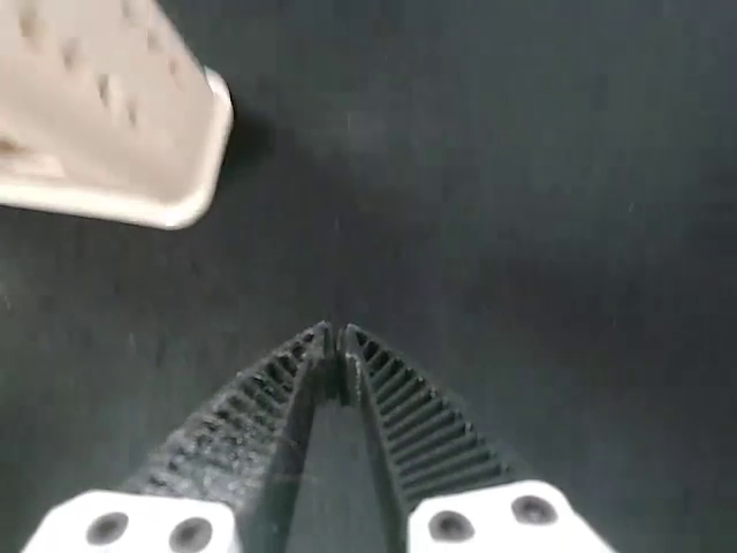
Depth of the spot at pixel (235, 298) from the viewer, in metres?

0.221 metres.

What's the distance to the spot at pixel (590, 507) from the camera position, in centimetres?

19.3 centimetres.

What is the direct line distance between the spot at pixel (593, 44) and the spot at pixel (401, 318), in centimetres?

14.1 centimetres.

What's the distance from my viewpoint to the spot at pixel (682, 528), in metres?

0.188 metres.

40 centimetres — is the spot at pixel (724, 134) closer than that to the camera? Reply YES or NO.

YES.

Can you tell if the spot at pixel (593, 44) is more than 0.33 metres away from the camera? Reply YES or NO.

NO.

